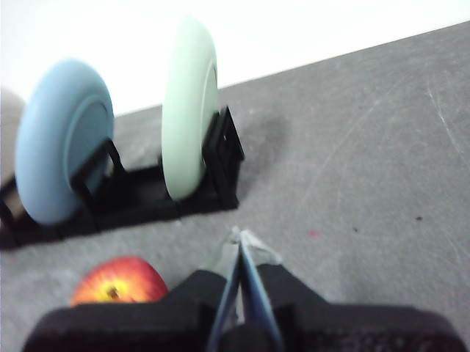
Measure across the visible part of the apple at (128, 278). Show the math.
Actual size ~ 6.0 cm
Edges: (81, 281), (161, 277)
Size in pixels = sqrt((161 - 81)**2 + (281 - 277)**2) = 80 px
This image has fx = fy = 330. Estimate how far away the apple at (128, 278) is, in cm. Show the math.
Depth = focal length * actual size / size in pixels = 330 * 6.0 / 80 = 24.8 cm
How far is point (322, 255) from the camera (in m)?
0.281
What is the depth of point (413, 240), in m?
0.266
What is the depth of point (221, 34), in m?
0.710
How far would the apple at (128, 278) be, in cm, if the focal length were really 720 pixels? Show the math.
Depth = focal length * actual size / size in pixels = 720 * 6.0 / 80 = 54.0 cm
